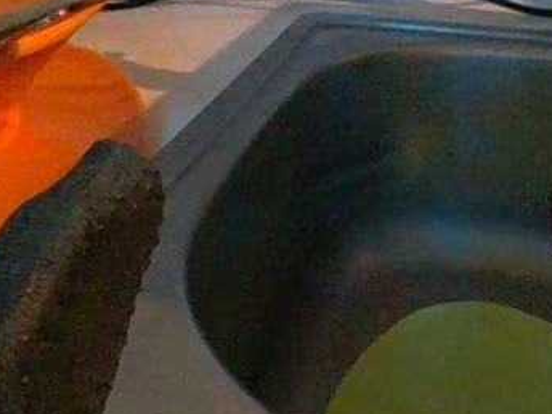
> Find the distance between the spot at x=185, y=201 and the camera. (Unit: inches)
10.6
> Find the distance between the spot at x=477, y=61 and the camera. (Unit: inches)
17.0
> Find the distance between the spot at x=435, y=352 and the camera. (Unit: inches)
16.3
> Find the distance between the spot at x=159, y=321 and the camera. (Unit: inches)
8.2
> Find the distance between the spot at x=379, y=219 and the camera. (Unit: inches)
18.7
